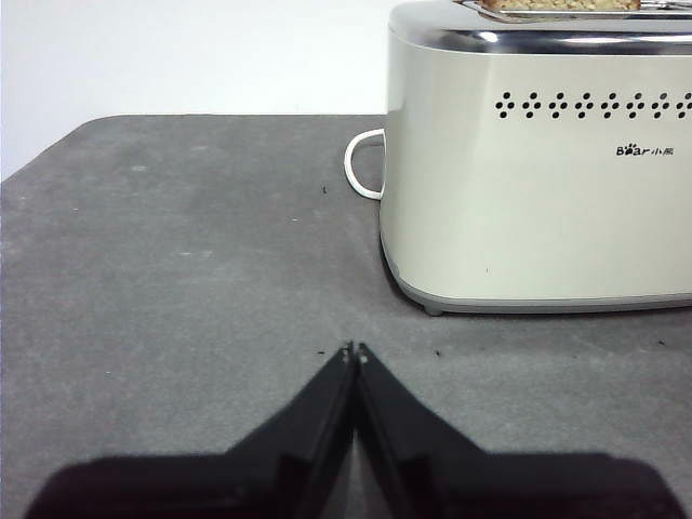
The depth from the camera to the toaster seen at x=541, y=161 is 26.9 cm.
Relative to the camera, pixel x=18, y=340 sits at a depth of 32.2 cm.
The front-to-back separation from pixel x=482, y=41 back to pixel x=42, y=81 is 45.2 cm.
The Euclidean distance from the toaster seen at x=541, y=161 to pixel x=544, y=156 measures 0.3 cm.
